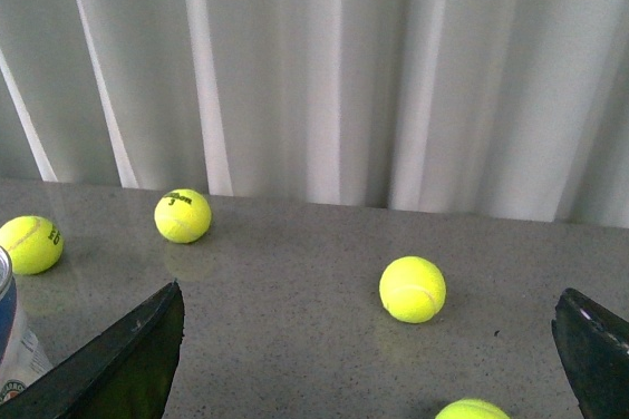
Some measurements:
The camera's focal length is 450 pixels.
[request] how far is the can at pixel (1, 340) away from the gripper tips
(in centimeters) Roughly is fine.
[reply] The fingertips are 22cm from the can at pixel (1, 340).
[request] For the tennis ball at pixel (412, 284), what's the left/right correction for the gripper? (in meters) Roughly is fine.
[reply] 0.08m to the right to line up with the tennis ball at pixel (412, 284).
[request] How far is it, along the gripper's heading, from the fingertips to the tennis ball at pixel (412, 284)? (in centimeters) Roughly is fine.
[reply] Approximately 27cm.
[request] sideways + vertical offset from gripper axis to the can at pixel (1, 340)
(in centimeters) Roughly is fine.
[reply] The in-plane displacement from the gripper axis to the can at pixel (1, 340) amounts to 17cm to the left and 11cm down.
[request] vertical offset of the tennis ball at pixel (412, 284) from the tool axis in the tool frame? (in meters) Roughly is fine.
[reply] The up/down move of the end effector in its own frame that lines it up with the tennis ball at pixel (412, 284) is 0.23m down.
